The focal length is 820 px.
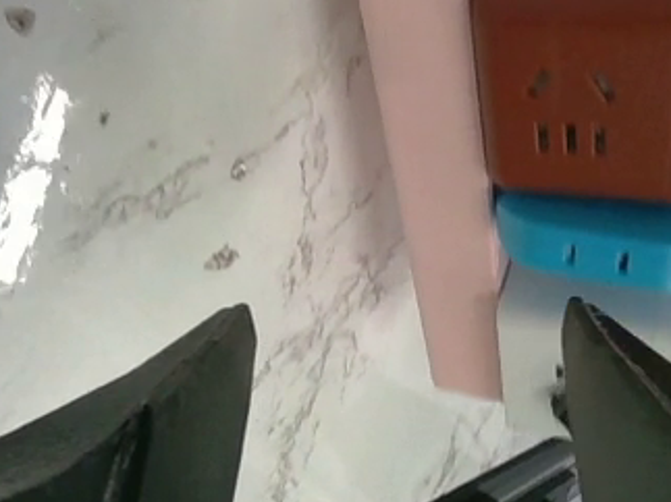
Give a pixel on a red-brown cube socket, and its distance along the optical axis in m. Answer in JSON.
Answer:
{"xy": [620, 44], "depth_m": 0.155}

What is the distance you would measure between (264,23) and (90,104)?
0.047m

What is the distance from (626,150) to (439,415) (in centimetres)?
24.5

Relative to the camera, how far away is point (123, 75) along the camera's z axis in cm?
16.6

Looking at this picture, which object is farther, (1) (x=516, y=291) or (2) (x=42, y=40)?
(1) (x=516, y=291)

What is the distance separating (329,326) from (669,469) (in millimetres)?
190

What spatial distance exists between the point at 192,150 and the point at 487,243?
0.080m

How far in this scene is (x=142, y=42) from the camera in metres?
0.165

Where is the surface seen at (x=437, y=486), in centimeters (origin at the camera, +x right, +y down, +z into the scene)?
(5.5, 12.6, 43.8)

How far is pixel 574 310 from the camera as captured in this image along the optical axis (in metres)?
0.140

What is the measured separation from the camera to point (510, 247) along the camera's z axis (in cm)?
20.6

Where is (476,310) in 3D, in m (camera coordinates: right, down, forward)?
(0.041, 0.017, 0.234)

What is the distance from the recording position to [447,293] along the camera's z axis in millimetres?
234

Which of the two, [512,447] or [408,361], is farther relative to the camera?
[512,447]

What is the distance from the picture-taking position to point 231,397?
139 millimetres

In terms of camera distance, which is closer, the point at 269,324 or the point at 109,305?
the point at 109,305

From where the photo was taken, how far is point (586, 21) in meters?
0.155

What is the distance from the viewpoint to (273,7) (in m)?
0.188
